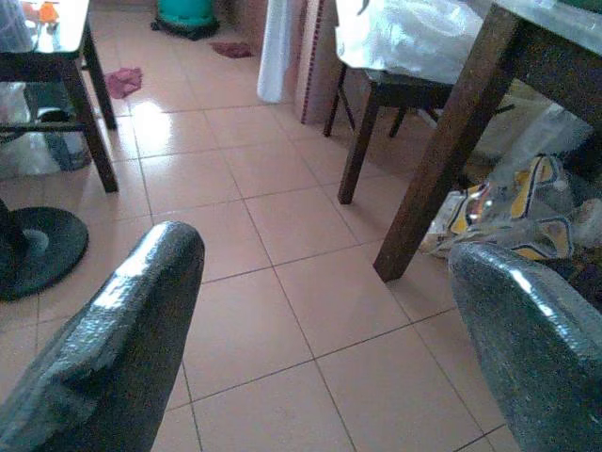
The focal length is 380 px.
the point at (496, 251) z-depth: 8.6 centimeters
the point at (24, 227) z-depth: 94.2 centimeters
the point at (484, 317) z-depth: 8.5 centimeters
the point at (436, 242) z-depth: 109.8 centimeters
